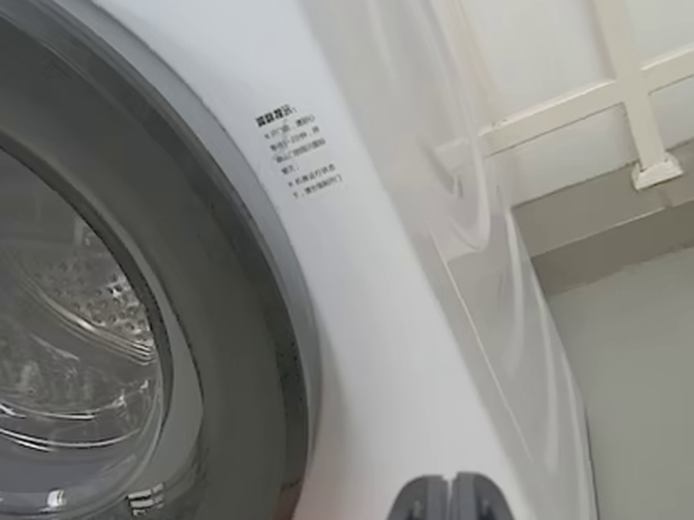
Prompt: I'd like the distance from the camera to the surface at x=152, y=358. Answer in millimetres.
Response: The distance from the camera to the surface at x=152, y=358 is 546 millimetres.

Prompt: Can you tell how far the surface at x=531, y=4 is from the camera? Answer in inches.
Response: Seen from the camera, the surface at x=531, y=4 lies at a depth of 46.7 inches.

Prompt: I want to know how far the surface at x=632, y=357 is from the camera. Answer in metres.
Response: The depth of the surface at x=632, y=357 is 0.959 metres.

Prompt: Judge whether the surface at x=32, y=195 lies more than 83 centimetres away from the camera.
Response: no

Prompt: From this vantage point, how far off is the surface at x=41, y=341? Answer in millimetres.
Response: Seen from the camera, the surface at x=41, y=341 lies at a depth of 575 millimetres.

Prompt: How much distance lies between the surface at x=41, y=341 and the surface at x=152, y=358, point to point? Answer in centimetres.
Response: The Euclidean distance from the surface at x=41, y=341 to the surface at x=152, y=358 measures 8.5 centimetres.

